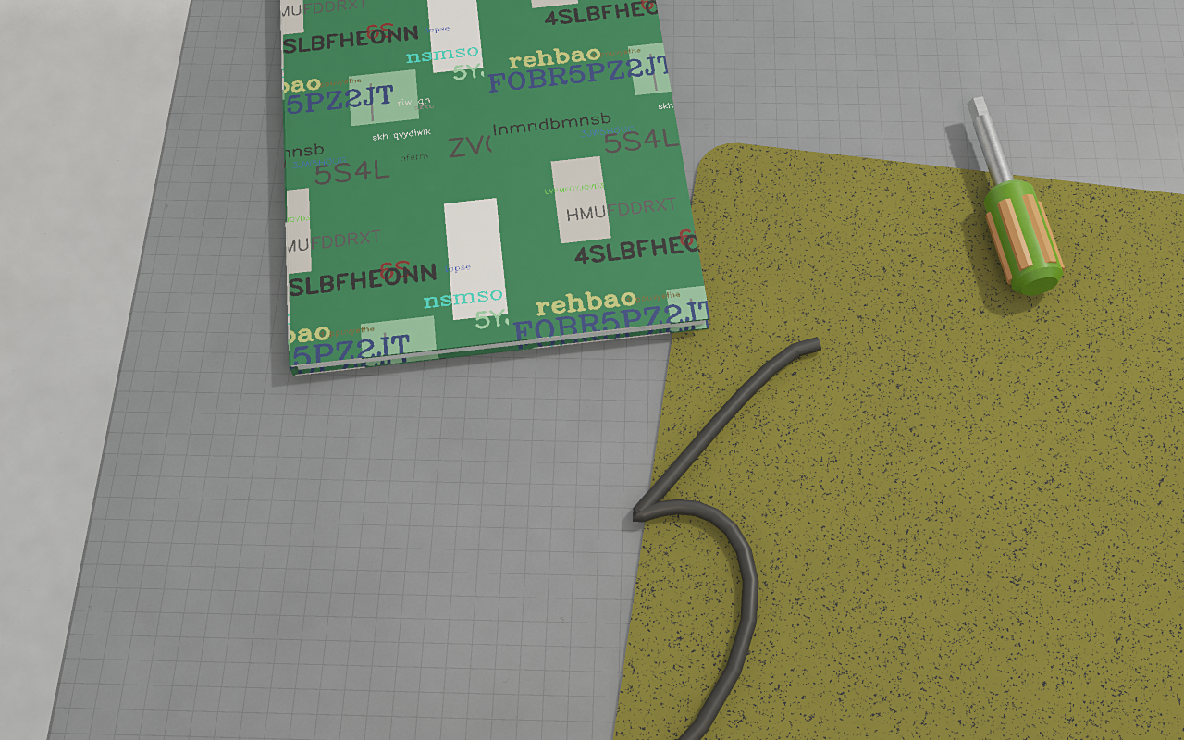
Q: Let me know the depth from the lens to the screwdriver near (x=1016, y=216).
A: 576 mm
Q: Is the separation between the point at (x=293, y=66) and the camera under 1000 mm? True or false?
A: true
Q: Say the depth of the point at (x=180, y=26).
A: 1720 mm
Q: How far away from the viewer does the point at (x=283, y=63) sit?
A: 634 mm
